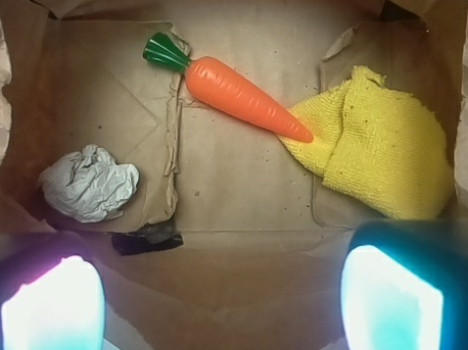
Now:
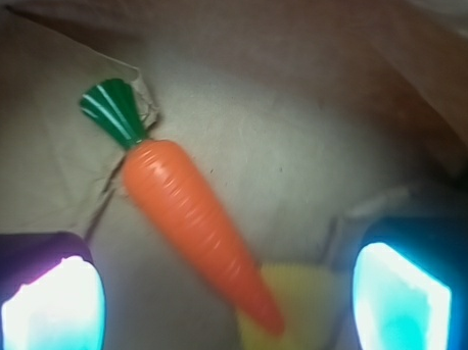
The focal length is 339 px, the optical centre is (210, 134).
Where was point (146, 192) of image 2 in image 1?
[206, 90]
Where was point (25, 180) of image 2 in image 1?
[123, 121]
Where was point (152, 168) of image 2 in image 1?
[204, 74]
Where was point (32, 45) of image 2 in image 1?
[88, 36]
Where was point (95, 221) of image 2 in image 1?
[178, 126]
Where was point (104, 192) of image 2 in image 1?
[177, 105]
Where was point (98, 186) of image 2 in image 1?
[172, 103]
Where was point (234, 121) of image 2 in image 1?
[237, 33]
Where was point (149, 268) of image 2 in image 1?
[221, 139]
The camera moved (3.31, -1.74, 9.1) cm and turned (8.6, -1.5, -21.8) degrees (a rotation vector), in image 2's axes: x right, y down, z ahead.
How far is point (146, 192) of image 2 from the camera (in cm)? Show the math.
Same point in image 1: (206, 90)
Lens distortion: small
Without the rotation = (206, 90) rotated by (-8.6, 1.5, 21.8) degrees = (222, 143)
Disparity in x = 222 - 146 = 76 px
Pixels from centre = 222 - 210 = 12 px
Depth = (focal length × move right - pixels from centre × move ahead) / disparity = (339 × 3.31 - 12 × 9.1) / 76 = (1122.09 - 109.2) / 76 = 1012.89 / 76 = 13.3 cm
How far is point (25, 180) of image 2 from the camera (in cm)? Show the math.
Same point in image 1: (123, 121)
Lens distortion: too large to triangulate
Depth ≈ 16.1 cm
